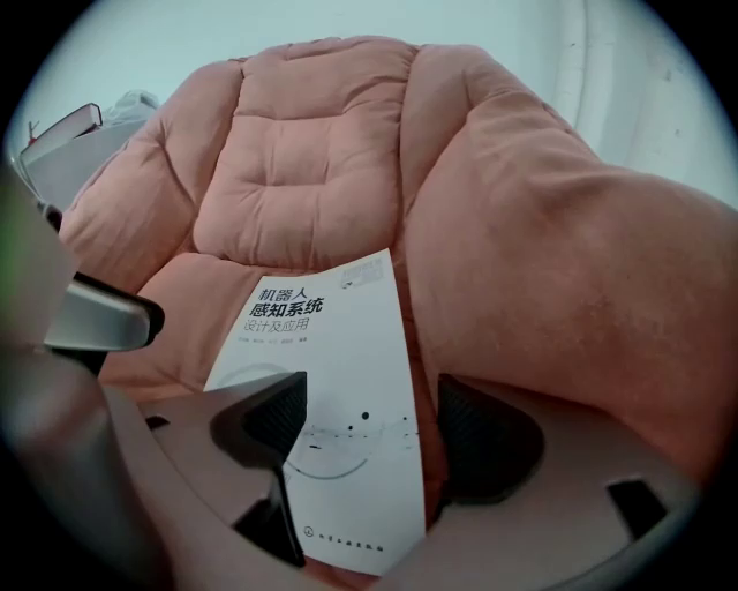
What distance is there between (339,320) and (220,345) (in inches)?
5.56

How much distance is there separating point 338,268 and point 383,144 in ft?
0.628

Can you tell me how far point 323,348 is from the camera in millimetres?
144

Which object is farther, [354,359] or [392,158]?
[392,158]

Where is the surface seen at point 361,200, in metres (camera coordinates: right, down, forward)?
(-0.010, -0.119, 0.213)

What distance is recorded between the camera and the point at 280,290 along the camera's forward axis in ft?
0.677

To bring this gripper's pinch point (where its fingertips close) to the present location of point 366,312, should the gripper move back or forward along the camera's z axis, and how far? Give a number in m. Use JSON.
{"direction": "forward", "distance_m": 0.051}

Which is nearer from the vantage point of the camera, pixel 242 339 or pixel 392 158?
pixel 242 339

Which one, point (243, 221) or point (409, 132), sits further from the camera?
point (243, 221)

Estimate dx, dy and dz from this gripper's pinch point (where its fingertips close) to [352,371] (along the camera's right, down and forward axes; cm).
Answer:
(-0.6, 0.8, 2.0)

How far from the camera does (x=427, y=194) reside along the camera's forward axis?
0.161 metres

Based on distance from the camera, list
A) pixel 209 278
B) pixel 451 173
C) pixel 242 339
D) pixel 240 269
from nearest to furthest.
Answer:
pixel 451 173 → pixel 242 339 → pixel 209 278 → pixel 240 269

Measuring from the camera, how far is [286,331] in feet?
0.533

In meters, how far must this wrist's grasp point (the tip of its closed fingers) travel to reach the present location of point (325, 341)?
0.053

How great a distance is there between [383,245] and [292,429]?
0.670ft

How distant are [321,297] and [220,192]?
260 mm

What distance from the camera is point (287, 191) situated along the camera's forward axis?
0.248m

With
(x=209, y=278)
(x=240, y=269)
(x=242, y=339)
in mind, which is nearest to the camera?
(x=242, y=339)

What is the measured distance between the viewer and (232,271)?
0.207 meters

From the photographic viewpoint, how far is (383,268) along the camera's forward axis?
18.6cm

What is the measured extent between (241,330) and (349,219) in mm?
187

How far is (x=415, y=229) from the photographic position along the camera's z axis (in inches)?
6.79

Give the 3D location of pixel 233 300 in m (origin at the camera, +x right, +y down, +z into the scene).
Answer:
(-0.170, 0.012, 0.187)

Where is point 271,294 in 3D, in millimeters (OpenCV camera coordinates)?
(-122, 5, 201)

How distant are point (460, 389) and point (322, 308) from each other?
0.143m

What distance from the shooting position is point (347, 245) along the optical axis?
225mm

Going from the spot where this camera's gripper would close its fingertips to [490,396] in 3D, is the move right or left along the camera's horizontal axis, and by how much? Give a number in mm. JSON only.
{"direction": "right", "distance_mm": 52}
